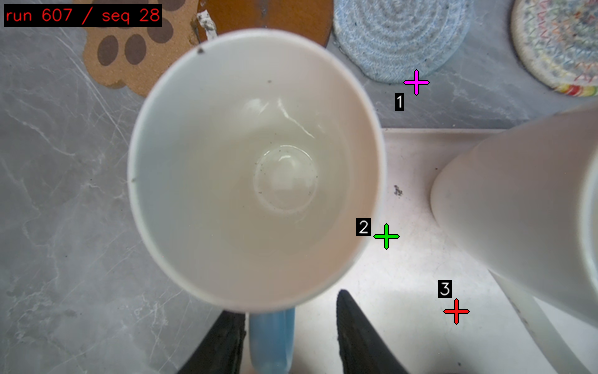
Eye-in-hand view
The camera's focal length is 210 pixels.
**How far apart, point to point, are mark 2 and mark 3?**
7.2 centimeters

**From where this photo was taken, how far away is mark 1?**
16.4 centimeters

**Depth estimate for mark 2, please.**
16.1 centimeters

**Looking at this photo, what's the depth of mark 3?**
15.6 centimeters

